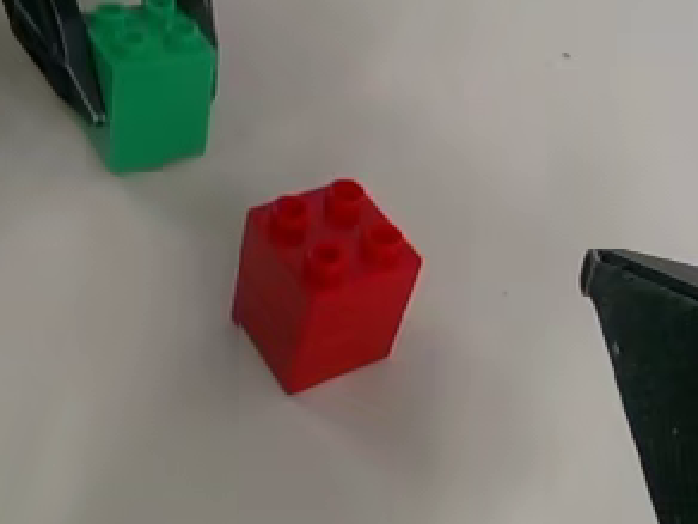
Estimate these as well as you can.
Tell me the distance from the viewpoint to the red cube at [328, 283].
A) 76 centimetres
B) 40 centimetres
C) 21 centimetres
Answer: C
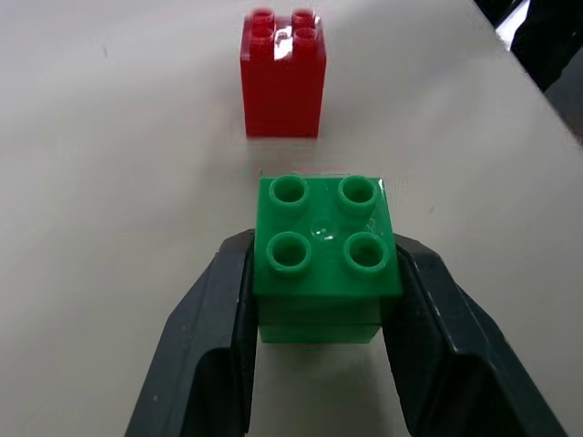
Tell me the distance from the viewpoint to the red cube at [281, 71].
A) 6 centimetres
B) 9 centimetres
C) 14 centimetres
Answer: C
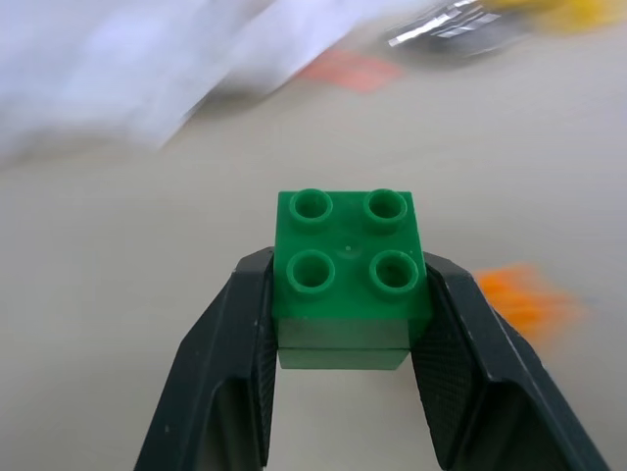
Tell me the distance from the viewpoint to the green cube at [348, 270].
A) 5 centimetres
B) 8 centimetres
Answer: B
